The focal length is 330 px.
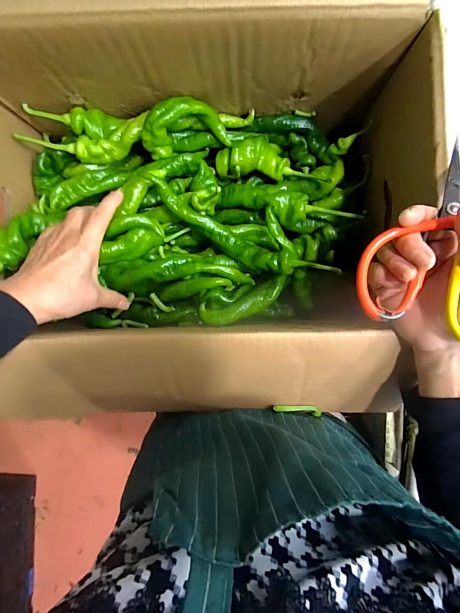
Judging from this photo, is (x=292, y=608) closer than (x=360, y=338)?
Yes

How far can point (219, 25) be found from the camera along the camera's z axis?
0.318 meters

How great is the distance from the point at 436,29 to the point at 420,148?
0.325 feet

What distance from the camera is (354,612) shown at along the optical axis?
0.564 ft

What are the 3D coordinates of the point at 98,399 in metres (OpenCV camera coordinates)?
(-0.152, 0.109, 0.391)

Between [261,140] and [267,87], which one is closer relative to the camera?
[267,87]

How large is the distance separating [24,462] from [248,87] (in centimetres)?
141.6

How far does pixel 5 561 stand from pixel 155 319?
120.9 cm

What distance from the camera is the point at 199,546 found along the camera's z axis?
0.155 m

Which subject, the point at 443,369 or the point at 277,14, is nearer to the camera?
the point at 443,369

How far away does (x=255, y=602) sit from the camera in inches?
6.36

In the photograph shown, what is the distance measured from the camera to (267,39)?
1.083 feet

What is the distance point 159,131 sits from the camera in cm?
41.8

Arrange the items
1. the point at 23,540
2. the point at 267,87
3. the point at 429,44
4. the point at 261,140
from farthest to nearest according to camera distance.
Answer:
the point at 23,540 → the point at 261,140 → the point at 267,87 → the point at 429,44

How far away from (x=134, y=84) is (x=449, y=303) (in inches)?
16.54

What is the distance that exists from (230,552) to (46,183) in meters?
0.515

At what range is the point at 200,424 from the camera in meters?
0.378

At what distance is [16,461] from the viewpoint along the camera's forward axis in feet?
4.058

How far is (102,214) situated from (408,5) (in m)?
0.352

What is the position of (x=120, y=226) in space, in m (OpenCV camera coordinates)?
(-0.131, -0.096, 0.402)

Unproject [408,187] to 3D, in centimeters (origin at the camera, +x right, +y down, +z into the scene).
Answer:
(19.8, -13.2, 35.8)

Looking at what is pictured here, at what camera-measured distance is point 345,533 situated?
0.231 m

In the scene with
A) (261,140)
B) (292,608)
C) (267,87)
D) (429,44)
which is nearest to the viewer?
(292,608)
